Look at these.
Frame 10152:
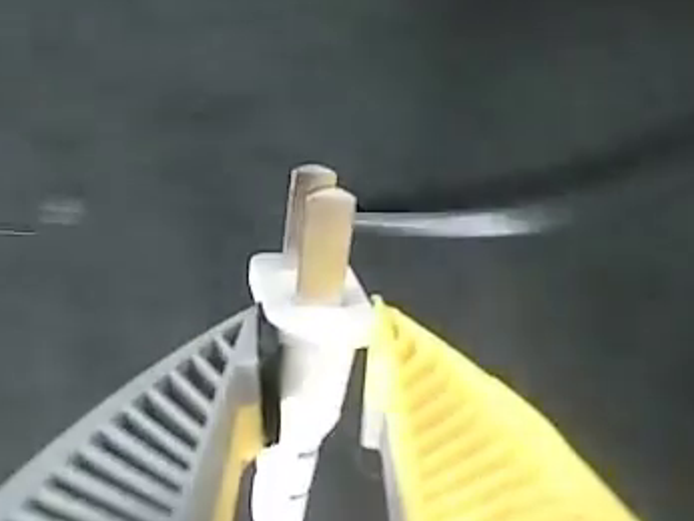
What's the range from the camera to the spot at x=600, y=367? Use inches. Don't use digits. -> Nine inches.
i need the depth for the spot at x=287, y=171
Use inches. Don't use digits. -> Eight inches.
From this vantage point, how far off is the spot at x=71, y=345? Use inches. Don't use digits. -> Nine inches.
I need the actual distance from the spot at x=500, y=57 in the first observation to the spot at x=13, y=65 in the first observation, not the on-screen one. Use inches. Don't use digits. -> Four inches.
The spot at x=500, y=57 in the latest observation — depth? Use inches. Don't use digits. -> Eight inches.
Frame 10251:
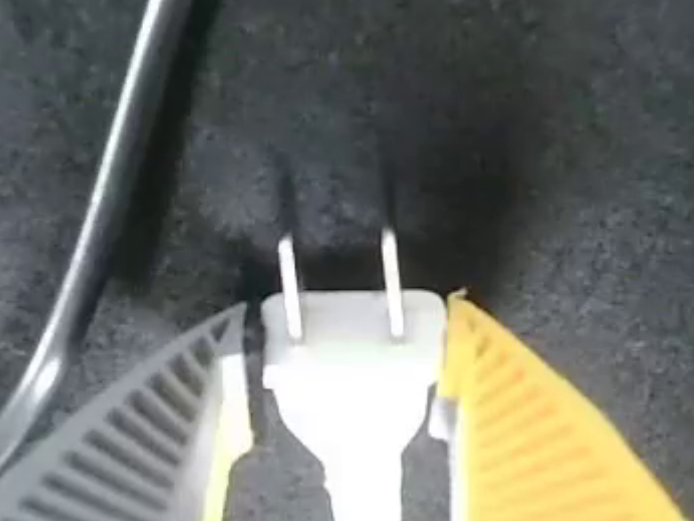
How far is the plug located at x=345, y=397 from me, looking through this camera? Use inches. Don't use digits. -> Four inches.
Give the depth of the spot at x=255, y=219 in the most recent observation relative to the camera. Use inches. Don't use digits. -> Five inches.
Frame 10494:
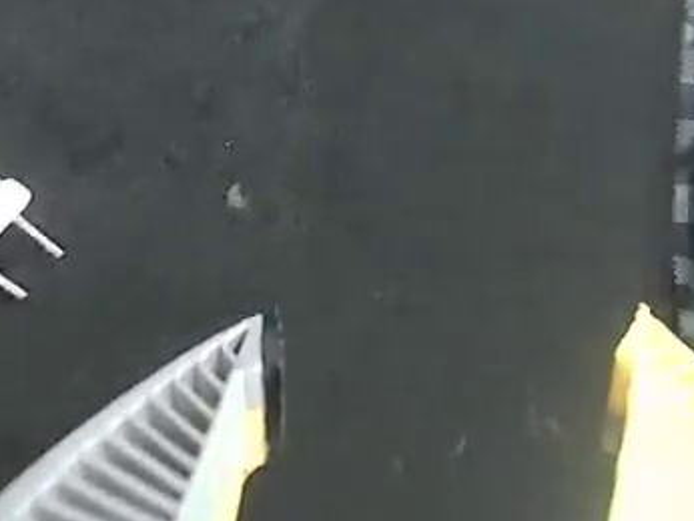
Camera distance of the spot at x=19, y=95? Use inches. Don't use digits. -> Eight inches.
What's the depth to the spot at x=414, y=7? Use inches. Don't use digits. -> Eleven inches.
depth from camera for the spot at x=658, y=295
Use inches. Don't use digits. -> Seventeen inches.
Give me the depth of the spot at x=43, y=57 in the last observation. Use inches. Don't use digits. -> Eight inches.
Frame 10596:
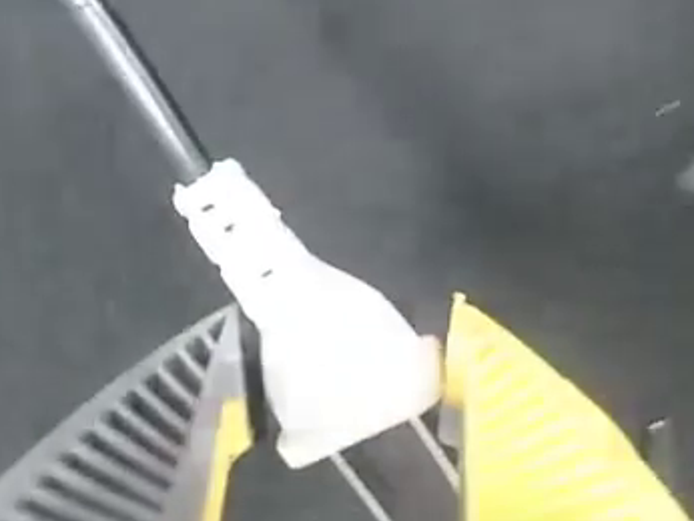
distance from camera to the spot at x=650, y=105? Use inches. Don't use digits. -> Seven inches.
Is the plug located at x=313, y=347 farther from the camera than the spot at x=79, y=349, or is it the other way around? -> The spot at x=79, y=349.
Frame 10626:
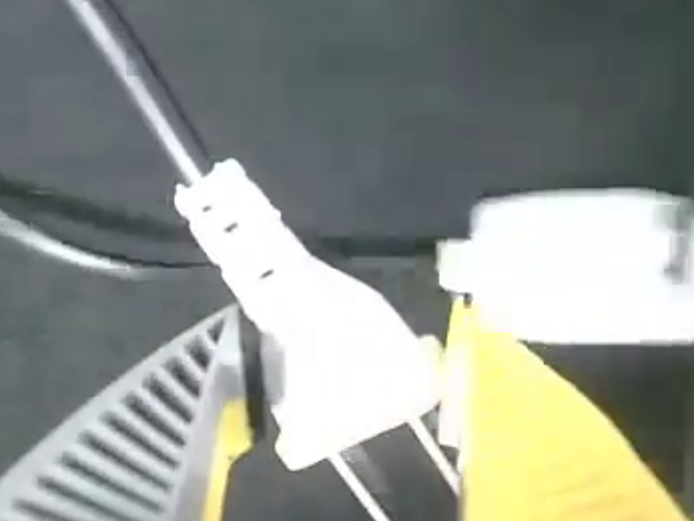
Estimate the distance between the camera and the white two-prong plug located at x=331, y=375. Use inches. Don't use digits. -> Five inches.
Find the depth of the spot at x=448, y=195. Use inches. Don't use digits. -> Eight inches.
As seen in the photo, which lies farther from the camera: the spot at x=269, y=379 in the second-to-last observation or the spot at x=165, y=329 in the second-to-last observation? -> The spot at x=165, y=329 in the second-to-last observation.
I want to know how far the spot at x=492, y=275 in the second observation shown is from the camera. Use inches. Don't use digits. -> Five inches.
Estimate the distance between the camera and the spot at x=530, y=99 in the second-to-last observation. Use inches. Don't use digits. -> Six inches.
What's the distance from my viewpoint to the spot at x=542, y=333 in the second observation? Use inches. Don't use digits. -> Five inches.
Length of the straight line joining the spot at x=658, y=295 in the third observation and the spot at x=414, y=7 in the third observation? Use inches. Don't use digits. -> Eight inches.
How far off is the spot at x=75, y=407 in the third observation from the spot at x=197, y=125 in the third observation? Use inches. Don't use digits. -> Three inches.
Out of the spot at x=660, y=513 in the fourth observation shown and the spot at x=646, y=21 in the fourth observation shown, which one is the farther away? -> The spot at x=646, y=21 in the fourth observation shown.
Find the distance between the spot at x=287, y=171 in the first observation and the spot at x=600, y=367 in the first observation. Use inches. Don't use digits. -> Three inches.
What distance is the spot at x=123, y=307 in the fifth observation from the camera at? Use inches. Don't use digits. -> Nine inches.
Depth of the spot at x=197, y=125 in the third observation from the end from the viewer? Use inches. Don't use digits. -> Nine inches.
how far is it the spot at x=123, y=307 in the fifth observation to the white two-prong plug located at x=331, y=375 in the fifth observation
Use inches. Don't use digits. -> Four inches.
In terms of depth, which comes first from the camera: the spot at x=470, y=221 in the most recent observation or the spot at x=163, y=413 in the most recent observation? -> The spot at x=163, y=413 in the most recent observation.
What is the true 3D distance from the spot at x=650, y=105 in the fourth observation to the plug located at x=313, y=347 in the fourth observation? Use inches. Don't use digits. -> Three inches.
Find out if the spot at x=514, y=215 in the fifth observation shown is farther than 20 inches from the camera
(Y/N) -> N.
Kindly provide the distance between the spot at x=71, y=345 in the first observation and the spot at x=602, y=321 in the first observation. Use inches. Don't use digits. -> Five inches.
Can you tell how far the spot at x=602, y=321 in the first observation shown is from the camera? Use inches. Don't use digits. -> Eight inches.
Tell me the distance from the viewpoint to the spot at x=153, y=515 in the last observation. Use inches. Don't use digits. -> Four inches.
